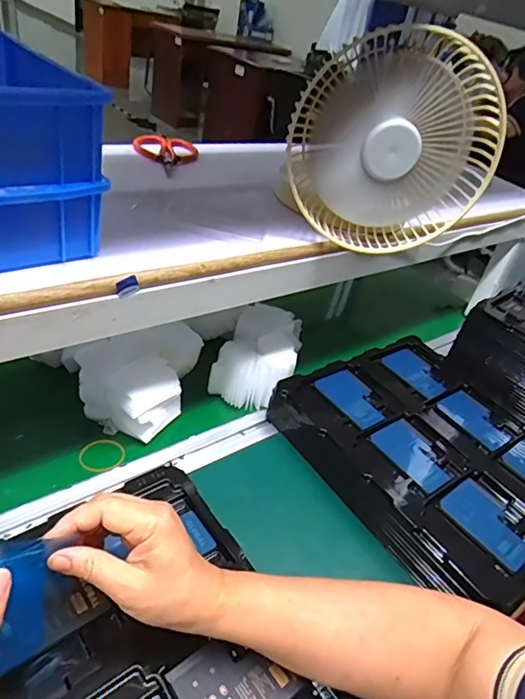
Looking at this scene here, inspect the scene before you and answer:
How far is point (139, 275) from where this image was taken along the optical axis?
1.319 feet

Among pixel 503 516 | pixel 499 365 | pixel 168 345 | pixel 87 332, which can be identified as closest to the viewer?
pixel 87 332

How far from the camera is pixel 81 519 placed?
33.0 cm

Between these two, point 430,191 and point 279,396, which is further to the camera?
point 279,396

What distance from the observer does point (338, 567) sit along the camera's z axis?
0.492 metres

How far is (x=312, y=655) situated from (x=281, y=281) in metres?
0.337

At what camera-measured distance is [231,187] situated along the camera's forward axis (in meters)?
0.592

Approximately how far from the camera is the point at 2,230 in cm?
34.3

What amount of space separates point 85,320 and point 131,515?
0.508 ft

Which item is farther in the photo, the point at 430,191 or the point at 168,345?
the point at 168,345

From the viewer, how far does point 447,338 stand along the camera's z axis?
2.733 ft

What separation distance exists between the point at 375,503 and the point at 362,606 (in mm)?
145

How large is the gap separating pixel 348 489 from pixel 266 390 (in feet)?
0.500

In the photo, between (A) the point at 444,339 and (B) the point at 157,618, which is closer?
(B) the point at 157,618

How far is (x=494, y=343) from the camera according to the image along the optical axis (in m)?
0.686

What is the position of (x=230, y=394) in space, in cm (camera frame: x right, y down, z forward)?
(-4.0, 5.6, 61.9)

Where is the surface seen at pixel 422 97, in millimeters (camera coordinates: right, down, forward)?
(154, -243, 485)

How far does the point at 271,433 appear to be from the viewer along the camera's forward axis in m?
0.611

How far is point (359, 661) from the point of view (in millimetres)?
353

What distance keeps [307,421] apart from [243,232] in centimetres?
21.9

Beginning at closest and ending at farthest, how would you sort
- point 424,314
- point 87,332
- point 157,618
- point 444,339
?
1. point 157,618
2. point 87,332
3. point 444,339
4. point 424,314

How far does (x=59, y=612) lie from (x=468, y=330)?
0.604 m

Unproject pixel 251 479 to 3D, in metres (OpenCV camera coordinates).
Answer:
(-0.012, 0.140, 0.532)
